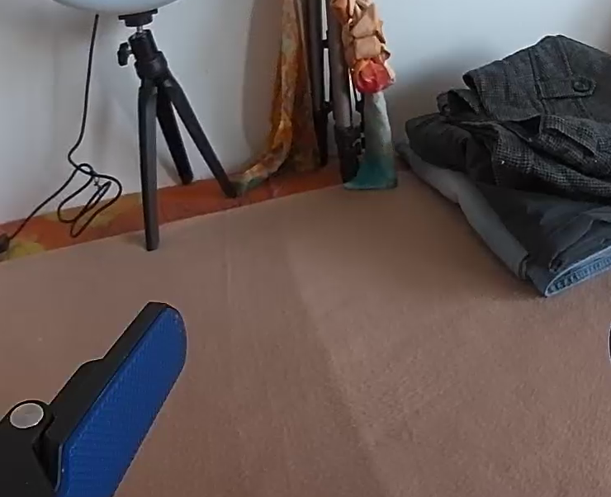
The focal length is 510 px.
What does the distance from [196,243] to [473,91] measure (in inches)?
12.58

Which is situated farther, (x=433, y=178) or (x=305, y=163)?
(x=305, y=163)

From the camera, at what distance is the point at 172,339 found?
0.376 feet

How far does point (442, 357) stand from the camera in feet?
1.13

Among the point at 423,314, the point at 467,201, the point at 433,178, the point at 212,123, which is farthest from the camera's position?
the point at 212,123

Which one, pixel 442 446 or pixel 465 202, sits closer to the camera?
pixel 442 446

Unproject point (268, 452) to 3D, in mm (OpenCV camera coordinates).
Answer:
(-27, 128, 301)

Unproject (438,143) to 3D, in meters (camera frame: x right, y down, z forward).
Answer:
(0.131, -0.103, 0.484)

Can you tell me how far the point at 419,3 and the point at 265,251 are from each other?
339mm

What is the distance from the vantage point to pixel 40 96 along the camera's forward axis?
505mm

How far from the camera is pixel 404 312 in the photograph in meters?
0.39

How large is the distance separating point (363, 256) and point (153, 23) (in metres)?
0.33

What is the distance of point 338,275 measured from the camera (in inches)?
17.07

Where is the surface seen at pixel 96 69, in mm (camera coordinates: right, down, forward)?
(-239, -184, 505)

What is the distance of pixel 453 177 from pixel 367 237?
10.4 centimetres

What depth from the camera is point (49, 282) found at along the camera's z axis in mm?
464

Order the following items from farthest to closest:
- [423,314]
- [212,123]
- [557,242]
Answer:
[212,123] > [423,314] > [557,242]

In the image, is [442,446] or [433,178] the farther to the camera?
[433,178]

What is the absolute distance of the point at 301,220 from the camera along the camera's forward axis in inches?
20.01

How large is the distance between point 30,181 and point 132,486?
0.42 meters

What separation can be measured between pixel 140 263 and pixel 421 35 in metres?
0.41

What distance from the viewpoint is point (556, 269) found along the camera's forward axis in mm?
353

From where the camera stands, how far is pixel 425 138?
50.0 cm
